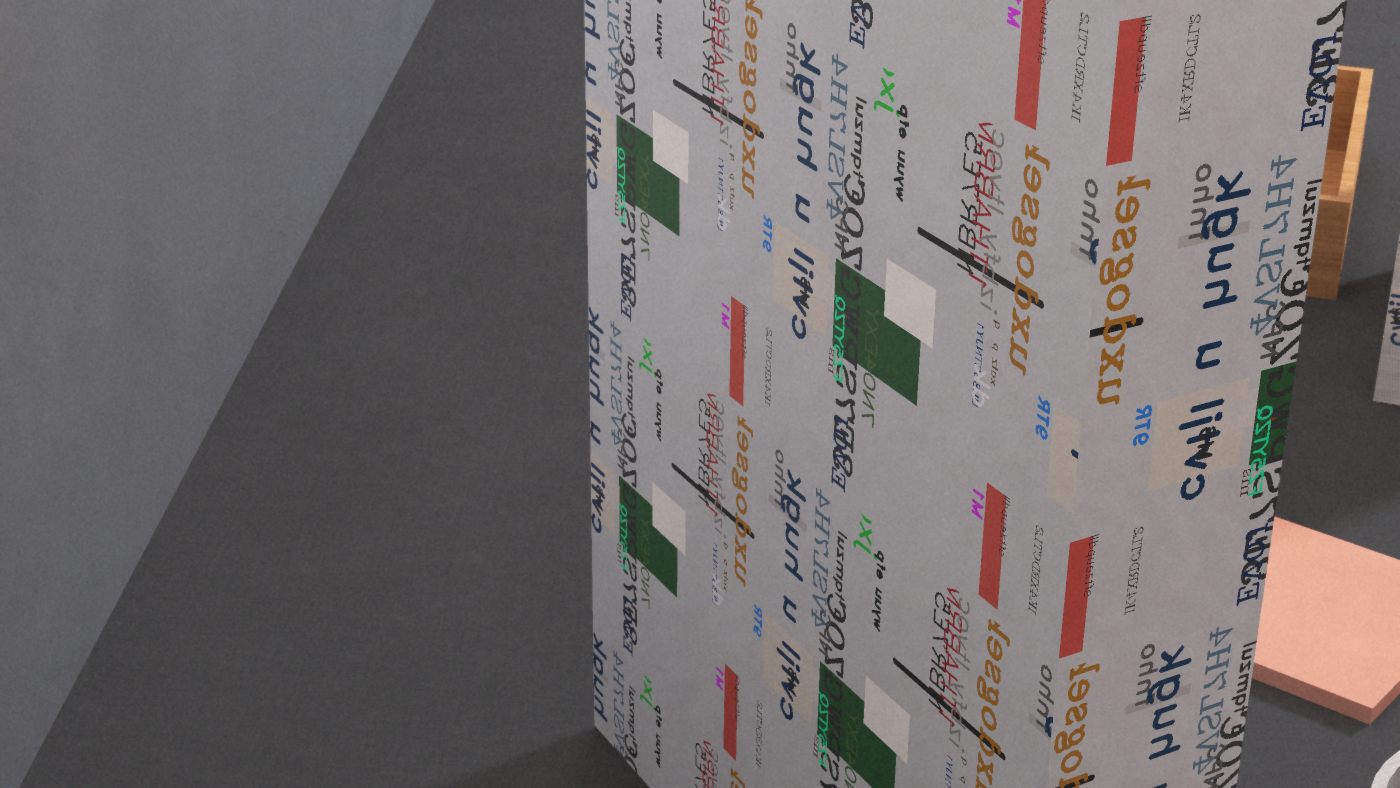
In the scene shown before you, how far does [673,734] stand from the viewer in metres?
0.622

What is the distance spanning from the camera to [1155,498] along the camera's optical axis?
1.451ft

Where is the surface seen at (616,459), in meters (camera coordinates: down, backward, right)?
(0.018, -0.616, -0.023)

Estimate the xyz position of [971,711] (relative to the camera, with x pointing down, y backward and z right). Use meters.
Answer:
(0.067, -0.481, 0.057)

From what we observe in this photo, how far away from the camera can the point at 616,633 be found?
642 mm

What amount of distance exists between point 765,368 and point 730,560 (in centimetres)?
6.1

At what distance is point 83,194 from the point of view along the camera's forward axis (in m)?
0.684

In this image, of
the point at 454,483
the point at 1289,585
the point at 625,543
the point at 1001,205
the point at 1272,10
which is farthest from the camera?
the point at 454,483

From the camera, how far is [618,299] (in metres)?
0.593

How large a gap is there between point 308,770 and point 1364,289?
52.4cm

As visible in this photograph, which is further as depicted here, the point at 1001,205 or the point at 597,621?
the point at 597,621

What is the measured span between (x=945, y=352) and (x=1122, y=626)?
0.213 feet

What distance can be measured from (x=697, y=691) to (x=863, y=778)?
0.270 feet

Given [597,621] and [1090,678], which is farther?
[597,621]

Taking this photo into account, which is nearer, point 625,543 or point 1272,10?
point 1272,10

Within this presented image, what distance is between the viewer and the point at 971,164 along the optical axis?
43.7 cm

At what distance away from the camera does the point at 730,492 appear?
22.02 inches

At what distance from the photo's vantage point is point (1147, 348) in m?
0.424

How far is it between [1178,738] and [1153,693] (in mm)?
16

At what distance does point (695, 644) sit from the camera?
0.596 metres

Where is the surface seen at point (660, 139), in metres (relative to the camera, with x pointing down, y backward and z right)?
(-0.062, -0.552, -0.010)

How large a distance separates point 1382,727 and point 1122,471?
283 millimetres

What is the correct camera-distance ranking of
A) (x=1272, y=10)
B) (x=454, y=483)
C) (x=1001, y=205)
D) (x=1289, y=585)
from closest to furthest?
1. (x=1272, y=10)
2. (x=1001, y=205)
3. (x=1289, y=585)
4. (x=454, y=483)
